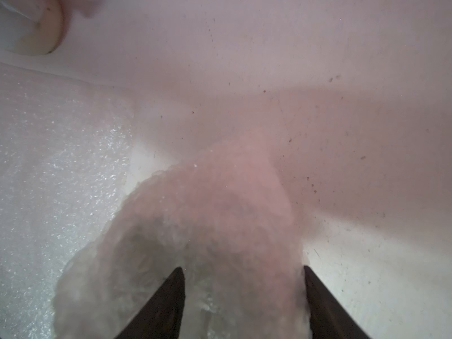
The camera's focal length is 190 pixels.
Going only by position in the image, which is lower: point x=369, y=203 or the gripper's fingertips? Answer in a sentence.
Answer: In the image, the gripper's fingertips appear lower than point x=369, y=203.
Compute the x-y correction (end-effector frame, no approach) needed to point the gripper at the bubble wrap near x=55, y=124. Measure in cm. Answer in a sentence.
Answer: I'd say 23.1 cm to the left and 3.1 cm up.
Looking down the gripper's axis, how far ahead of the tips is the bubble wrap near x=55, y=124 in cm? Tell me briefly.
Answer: 16.3 cm in the pointing direction.
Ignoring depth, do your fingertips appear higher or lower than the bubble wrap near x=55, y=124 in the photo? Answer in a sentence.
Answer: In the photo, the fingertips appear lower than the bubble wrap near x=55, y=124.
